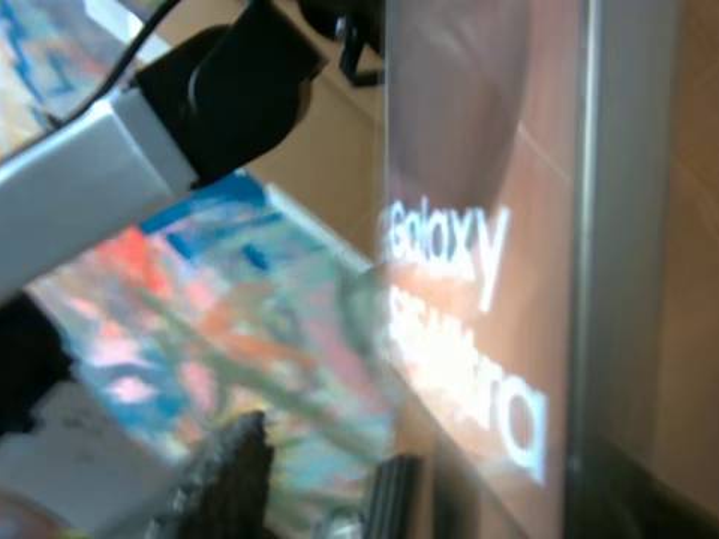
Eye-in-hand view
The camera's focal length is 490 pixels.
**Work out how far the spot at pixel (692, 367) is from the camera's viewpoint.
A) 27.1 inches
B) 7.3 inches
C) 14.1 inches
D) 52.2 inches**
C

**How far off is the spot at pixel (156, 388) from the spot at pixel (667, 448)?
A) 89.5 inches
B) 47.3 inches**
B

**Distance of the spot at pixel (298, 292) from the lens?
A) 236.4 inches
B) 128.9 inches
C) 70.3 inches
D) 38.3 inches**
D

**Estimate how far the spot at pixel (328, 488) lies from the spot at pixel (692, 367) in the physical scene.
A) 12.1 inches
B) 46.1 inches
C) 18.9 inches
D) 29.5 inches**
B

